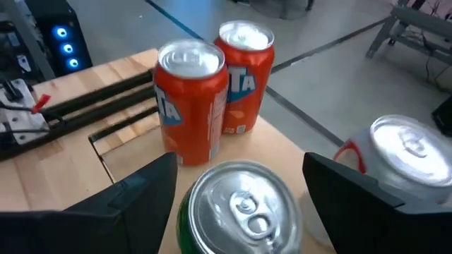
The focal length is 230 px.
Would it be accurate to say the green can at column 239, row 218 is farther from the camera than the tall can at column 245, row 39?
no
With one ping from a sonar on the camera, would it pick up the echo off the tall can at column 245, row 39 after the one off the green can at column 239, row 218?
yes
